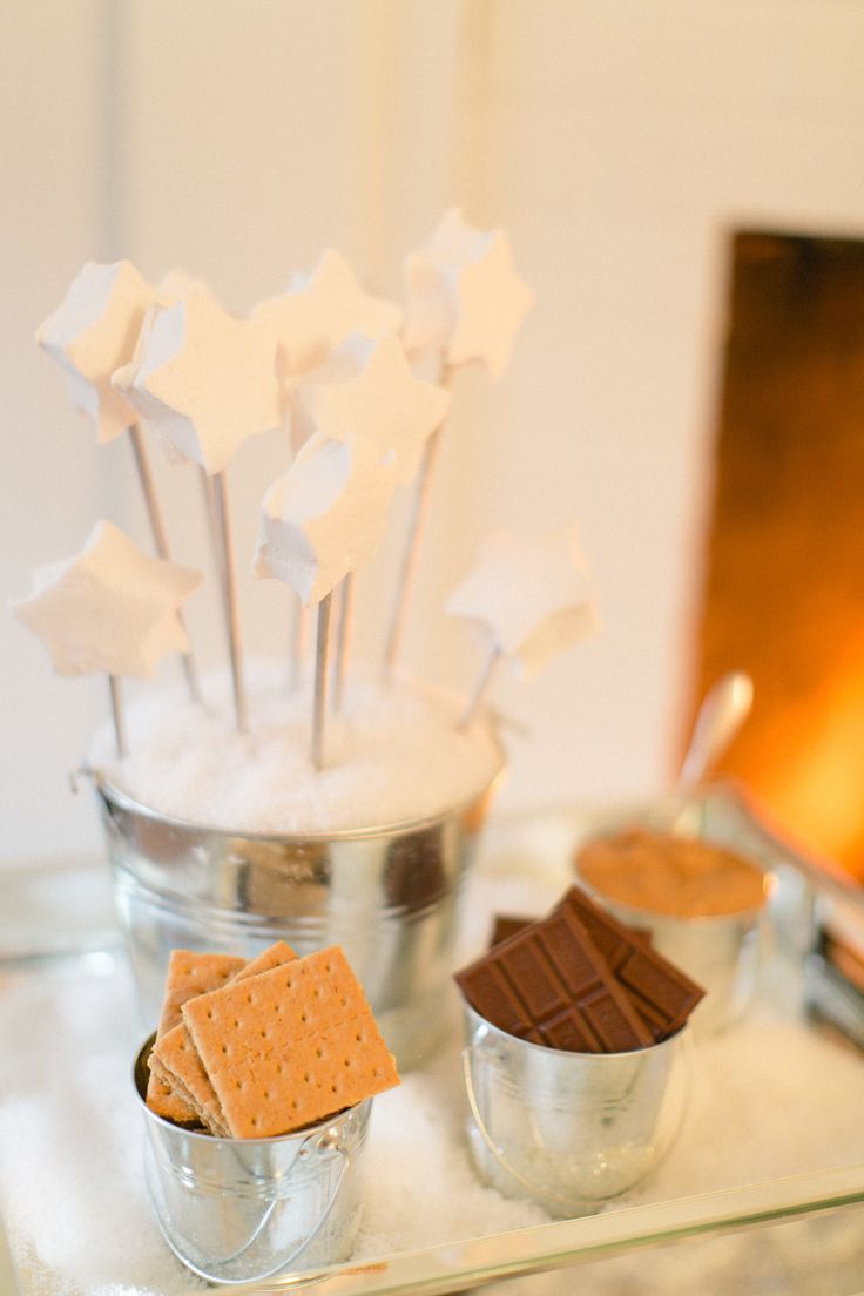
farthest of the marshmallow star at column 109, row 607 and the metal spoon at column 715, row 727 ... The metal spoon.
the lollipop stick at column 161, row 537 distance to camera ... 0.746 meters.
direct distance the lollipop stick at column 161, row 537–the marshmallow star at column 109, row 607 ... 0.064 meters.
lens-to-dark chocolate piece at column 554, row 991 distance ... 0.682 meters.
closer to camera (pixel column 544, row 972 vs pixel column 662, row 422) ... Pixel column 544, row 972.
dist the metal spoon at column 715, row 727 to the dark chocolate piece at column 554, row 991 ... 0.253 meters.
range pixel column 544, row 972 to pixel column 346, row 1075 ... 0.096 meters.
